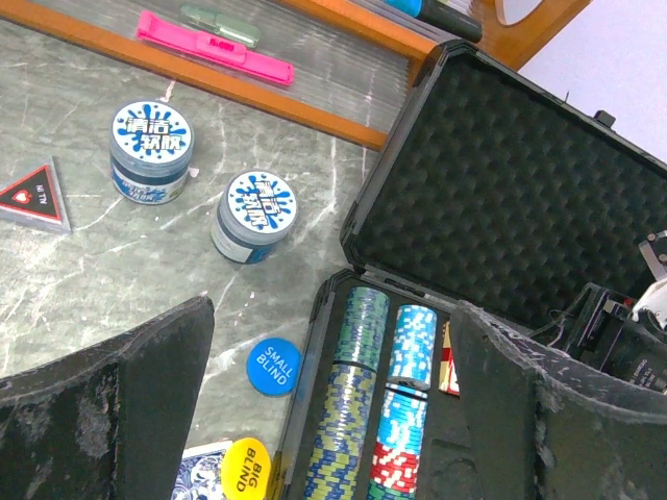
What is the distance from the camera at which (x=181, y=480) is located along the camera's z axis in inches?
12.99

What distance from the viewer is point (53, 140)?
0.404 meters

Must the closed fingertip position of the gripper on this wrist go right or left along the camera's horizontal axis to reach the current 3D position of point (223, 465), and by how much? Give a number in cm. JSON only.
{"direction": "left", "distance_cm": 8.1}

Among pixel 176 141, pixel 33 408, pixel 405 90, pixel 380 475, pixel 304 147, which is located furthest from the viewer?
pixel 405 90

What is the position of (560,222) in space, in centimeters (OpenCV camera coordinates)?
(23.0, -2.8, 44.7)

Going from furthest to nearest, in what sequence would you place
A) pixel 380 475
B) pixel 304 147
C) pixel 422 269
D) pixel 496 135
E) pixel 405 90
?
pixel 405 90 > pixel 304 147 > pixel 422 269 > pixel 496 135 > pixel 380 475

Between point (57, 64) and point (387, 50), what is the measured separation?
1.305 feet

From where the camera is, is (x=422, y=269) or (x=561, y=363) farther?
(x=422, y=269)

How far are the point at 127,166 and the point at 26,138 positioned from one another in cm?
11.1

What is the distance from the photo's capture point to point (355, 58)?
23.25 inches

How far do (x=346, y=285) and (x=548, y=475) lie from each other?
1.104ft

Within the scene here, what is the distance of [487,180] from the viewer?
0.421m

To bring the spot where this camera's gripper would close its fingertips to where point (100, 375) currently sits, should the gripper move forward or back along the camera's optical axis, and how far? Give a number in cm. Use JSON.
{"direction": "back", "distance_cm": 6.5}

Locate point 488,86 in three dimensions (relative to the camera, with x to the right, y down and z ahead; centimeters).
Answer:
(13.3, -14.0, 38.2)

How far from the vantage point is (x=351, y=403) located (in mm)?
350

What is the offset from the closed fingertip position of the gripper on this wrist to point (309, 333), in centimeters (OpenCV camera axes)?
(-2.1, 5.8, 26.0)

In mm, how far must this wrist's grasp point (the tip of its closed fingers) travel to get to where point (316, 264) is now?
312

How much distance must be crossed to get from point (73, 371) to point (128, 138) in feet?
1.028

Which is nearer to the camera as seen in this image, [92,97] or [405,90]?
[92,97]

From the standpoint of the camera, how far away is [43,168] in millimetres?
384

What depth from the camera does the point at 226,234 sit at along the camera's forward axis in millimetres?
387

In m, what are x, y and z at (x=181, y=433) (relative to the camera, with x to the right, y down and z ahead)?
(-0.041, 0.050, 0.123)

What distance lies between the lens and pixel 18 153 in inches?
15.25

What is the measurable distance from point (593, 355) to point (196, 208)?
14.25 inches

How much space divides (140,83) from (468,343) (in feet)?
1.477

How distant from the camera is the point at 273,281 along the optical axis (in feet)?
1.427
